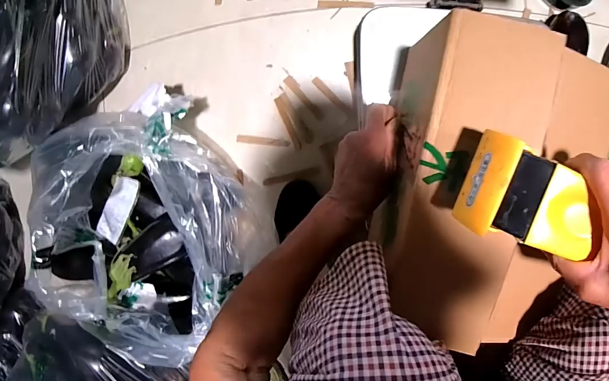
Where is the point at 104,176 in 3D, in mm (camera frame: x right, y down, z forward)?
(-342, -27, 520)

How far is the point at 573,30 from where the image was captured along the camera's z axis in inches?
15.97

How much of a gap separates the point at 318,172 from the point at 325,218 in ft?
0.769

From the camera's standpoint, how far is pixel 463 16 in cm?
22.5

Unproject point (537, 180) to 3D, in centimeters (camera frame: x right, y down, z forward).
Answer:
(14.5, -0.8, 18.5)

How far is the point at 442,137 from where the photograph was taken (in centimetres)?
24.8

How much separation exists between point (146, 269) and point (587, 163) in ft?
1.869

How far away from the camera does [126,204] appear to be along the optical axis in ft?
1.774

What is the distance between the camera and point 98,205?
1.856 feet

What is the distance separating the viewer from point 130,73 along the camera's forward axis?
0.571 m

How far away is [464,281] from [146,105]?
0.476 meters

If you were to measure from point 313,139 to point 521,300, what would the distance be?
1.300ft

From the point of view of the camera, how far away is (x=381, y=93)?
0.450 meters

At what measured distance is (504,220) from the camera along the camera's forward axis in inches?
7.76

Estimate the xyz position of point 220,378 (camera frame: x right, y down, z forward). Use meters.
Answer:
(-0.083, 0.160, 0.269)

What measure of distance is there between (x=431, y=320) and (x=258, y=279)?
0.548ft

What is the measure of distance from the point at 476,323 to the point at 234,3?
0.569 m

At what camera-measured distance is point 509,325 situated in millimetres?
284
